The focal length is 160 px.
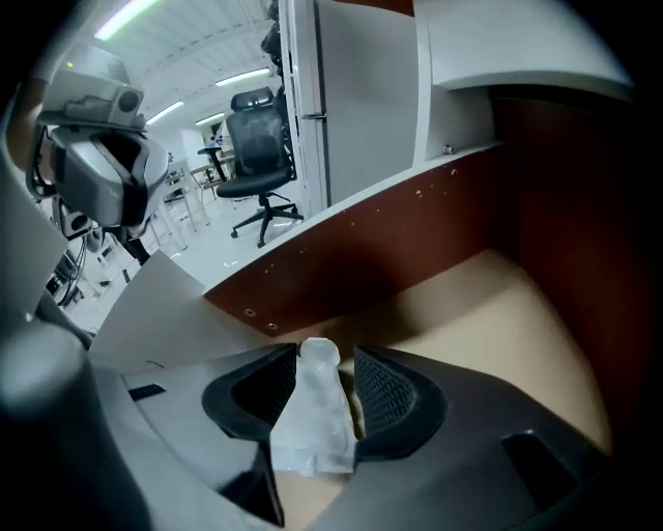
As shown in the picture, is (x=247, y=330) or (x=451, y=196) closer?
(x=451, y=196)

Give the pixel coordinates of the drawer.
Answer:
[488, 312]

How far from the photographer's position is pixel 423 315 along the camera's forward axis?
0.104 metres

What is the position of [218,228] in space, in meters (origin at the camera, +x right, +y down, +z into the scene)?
(-1.144, -0.407, 1.337)

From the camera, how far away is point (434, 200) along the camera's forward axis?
79 millimetres

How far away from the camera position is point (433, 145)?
0.067m

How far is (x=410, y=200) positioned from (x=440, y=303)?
3.04 inches

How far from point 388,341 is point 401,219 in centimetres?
8.7

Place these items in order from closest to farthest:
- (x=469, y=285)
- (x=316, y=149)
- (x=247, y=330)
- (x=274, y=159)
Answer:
(x=469, y=285)
(x=247, y=330)
(x=316, y=149)
(x=274, y=159)

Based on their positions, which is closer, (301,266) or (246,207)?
(301,266)

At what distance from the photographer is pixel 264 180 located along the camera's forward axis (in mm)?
823

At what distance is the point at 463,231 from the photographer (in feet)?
0.300

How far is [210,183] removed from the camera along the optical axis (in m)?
1.705

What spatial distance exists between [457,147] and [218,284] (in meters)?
0.194

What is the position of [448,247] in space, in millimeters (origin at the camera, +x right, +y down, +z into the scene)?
(85, -16, 99)

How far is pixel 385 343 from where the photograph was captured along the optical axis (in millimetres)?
108

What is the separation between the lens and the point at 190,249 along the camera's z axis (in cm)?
116.8

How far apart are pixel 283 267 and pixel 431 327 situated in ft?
0.368
